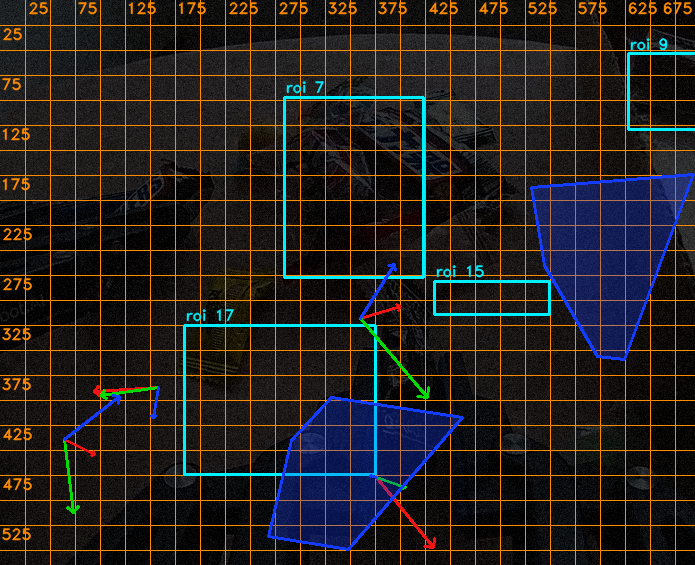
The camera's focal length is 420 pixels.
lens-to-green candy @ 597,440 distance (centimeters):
10.3
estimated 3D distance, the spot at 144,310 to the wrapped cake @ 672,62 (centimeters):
29.5
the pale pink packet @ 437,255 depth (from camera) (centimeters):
14.3
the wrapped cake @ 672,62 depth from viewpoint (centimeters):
15.5
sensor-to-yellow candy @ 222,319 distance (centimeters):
14.7
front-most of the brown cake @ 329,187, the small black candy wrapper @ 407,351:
small black candy wrapper
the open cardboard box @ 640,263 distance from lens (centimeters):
9.3
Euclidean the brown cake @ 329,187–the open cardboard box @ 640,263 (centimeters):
10.2
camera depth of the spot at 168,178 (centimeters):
16.5
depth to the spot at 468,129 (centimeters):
18.2
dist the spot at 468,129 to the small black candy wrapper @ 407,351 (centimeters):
11.8
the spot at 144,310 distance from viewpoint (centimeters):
16.6
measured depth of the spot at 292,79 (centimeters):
24.2
